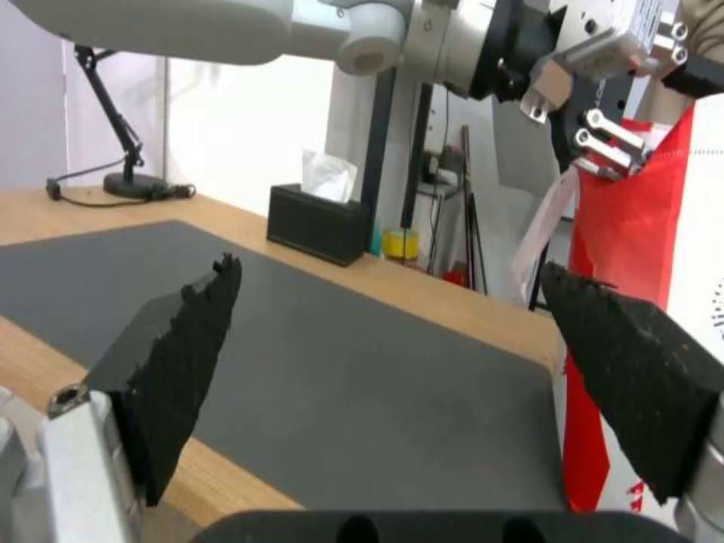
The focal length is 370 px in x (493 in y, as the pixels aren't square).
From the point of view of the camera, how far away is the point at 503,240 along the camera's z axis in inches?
118.52

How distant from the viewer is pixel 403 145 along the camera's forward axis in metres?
1.491

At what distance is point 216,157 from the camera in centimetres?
109.0

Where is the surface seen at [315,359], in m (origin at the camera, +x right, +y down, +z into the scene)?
(-0.060, 0.087, 0.480)

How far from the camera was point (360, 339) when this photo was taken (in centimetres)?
54.3

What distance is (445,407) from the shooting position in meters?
0.448

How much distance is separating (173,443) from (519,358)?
0.591 meters

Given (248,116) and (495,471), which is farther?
(248,116)

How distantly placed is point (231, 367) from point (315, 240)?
403mm

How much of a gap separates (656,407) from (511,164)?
2024mm

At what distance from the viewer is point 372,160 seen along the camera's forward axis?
41.46 inches

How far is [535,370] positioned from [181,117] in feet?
3.614

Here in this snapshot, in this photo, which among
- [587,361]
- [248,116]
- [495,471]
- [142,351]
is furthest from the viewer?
[248,116]

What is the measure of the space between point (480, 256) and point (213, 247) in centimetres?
269.9

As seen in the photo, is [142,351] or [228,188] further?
[228,188]

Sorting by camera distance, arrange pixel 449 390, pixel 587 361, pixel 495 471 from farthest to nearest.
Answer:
pixel 449 390 → pixel 495 471 → pixel 587 361

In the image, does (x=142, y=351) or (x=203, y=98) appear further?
(x=203, y=98)

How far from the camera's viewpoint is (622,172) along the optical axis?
300 mm

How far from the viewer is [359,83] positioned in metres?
1.035

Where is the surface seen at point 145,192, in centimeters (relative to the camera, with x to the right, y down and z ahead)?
(-54.3, -14.8, 91.5)

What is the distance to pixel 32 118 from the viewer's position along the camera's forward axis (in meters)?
1.231

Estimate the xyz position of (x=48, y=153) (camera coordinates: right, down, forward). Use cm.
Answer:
(-112.3, -31.7, 130.5)

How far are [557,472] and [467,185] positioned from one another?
2680 mm
